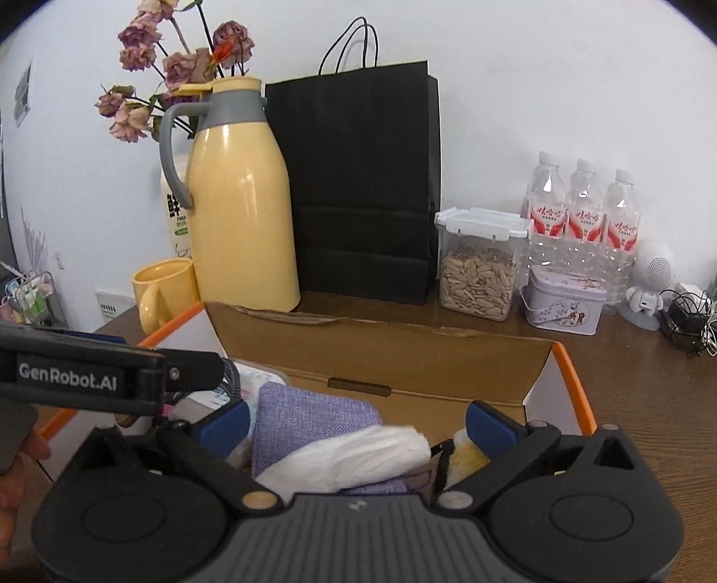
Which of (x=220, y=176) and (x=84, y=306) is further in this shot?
(x=84, y=306)

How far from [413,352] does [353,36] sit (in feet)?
1.68

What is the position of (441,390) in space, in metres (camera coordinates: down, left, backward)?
(0.059, -0.072, -0.282)

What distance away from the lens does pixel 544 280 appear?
377 mm

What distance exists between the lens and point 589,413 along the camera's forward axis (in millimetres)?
158

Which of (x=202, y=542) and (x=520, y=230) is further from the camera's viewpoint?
(x=520, y=230)

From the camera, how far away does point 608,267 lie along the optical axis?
0.39m

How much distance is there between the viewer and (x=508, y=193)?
1.485 feet

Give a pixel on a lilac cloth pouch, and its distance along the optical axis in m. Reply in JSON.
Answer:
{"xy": [313, 417], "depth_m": 0.230}

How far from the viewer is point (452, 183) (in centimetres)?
47.6

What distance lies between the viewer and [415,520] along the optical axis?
0.164 ft

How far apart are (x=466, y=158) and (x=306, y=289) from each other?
1.065 ft

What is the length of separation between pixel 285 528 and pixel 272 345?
0.27m

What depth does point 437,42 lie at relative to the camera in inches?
14.51

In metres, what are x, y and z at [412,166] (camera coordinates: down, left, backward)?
(-0.195, -0.066, -0.380)

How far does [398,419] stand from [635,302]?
1.473ft

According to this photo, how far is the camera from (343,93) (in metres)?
0.37

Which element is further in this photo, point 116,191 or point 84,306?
point 84,306

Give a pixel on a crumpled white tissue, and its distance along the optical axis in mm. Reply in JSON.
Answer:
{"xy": [358, 453], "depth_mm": 164}
